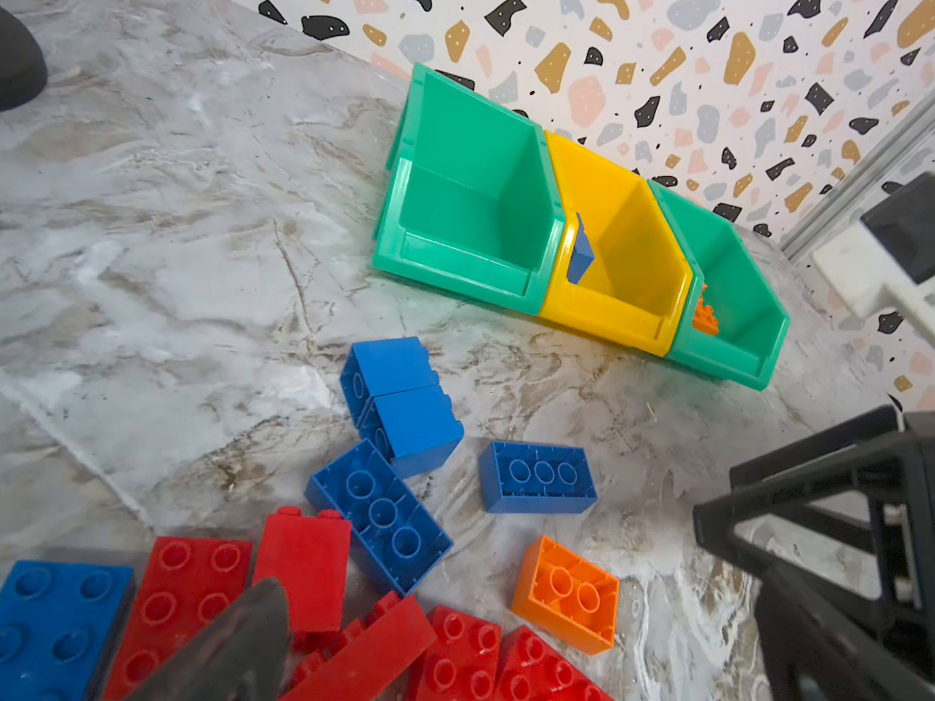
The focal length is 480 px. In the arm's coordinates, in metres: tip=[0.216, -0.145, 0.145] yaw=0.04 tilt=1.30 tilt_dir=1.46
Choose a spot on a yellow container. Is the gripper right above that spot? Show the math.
Yellow container: at (635, 230)
Going straight down, the gripper lands at: (369, 700)
Offset right in the image: about 0.173 m
Offset up in the image: about 0.356 m
Image right, in the arm's axes = (cos(yaw), sin(yaw)) = (cos(0.04), sin(0.04)) = (0.999, 0.040)
Image up, in the arm's axes = (-sin(yaw), cos(yaw)) = (-0.040, 0.999)
Move = offset right * image right + offset up * image up = 0.173 * (0.999, 0.040) + 0.356 * (-0.040, 0.999) = (0.159, 0.363) m
Target = tip + move = (0.216, -0.145) + (0.159, 0.363) = (0.375, 0.218) m
Length of the move = sqrt(0.159^2 + 0.363^2) = 0.396 m
Lined up (within 0.02 m)? 0.396 >= 0.02, so no
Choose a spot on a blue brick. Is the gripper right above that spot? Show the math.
Blue brick: at (536, 478)
Going straight down, the gripper lands at: (369, 700)
Offset right in the image: about 0.072 m
Offset up in the image: about 0.099 m
Image right, in the arm's axes = (cos(yaw), sin(yaw)) = (cos(0.04), sin(0.04)) = (0.999, 0.040)
Image up, in the arm's axes = (-sin(yaw), cos(yaw)) = (-0.040, 0.999)
Move = offset right * image right + offset up * image up = 0.072 * (0.999, 0.040) + 0.099 * (-0.040, 0.999) = (0.068, 0.102) m
Target = tip + move = (0.216, -0.145) + (0.068, 0.102) = (0.284, -0.043) m
Length of the move = sqrt(0.068^2 + 0.102^2) = 0.123 m
Lined up (within 0.02 m)? 0.123 >= 0.02, so no
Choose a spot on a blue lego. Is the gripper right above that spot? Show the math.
Blue lego: at (26, 678)
Going straight down, the gripper lands at: (369, 700)
Offset right in the image: about -0.097 m
Offset up in the image: about -0.001 m
Image right, in the arm's axes = (cos(yaw), sin(yaw)) = (cos(0.04), sin(0.04)) = (0.999, 0.040)
Image up, in the arm's axes = (-sin(yaw), cos(yaw)) = (-0.040, 0.999)
Move = offset right * image right + offset up * image up = -0.097 * (0.999, 0.040) + (-0.001) * (-0.040, 0.999) = (-0.097, -0.005) m
Target = tip + move = (0.216, -0.145) + (-0.097, -0.005) = (0.119, -0.150) m
Length of the move = sqrt((-0.097)^2 + (-0.005)^2) = 0.097 m
Lined up (within 0.02 m)? 0.097 >= 0.02, so no
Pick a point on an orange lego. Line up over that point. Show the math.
Orange lego: at (569, 590)
Going straight down, the gripper lands at: (369, 700)
Offset right in the image: about 0.088 m
Offset up in the image: about 0.048 m
Image right, in the arm's axes = (cos(yaw), sin(yaw)) = (cos(0.04), sin(0.04)) = (0.999, 0.040)
Image up, in the arm's axes = (-sin(yaw), cos(yaw)) = (-0.040, 0.999)
Move = offset right * image right + offset up * image up = 0.088 * (0.999, 0.040) + 0.048 * (-0.040, 0.999) = (0.086, 0.051) m
Target = tip + move = (0.216, -0.145) + (0.086, 0.051) = (0.302, -0.094) m
Length of the move = sqrt(0.086^2 + 0.051^2) = 0.100 m
Lined up already (within 0.02 m)? 0.100 >= 0.02, so no
